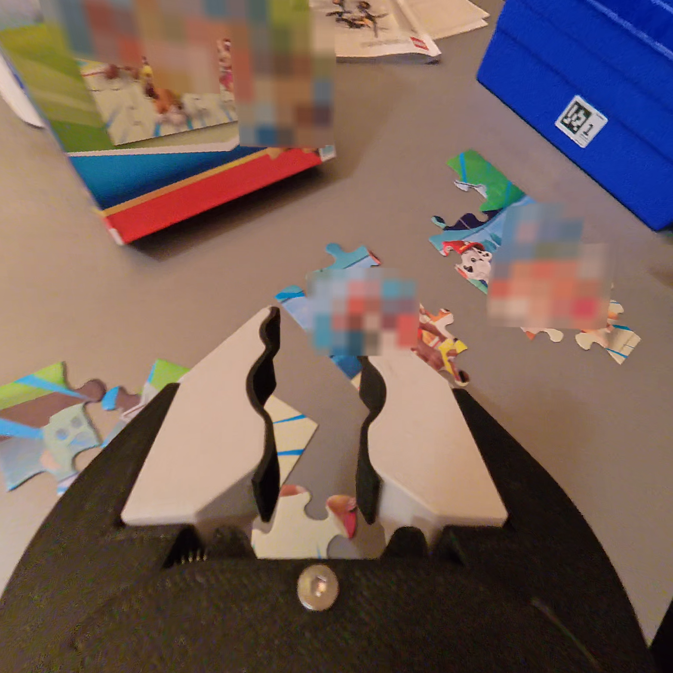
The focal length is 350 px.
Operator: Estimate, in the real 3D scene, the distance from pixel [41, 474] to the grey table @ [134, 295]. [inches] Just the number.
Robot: 4.5
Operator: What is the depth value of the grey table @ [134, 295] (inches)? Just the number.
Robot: 8.9
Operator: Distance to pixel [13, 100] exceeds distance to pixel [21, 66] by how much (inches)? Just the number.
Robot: 4.3
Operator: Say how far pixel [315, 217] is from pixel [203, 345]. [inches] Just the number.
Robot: 5.6
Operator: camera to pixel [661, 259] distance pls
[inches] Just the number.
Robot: 13.7
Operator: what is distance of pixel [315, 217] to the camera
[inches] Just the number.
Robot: 11.3
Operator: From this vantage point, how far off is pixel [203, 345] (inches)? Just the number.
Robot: 8.7
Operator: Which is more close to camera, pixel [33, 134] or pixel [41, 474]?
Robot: pixel [41, 474]
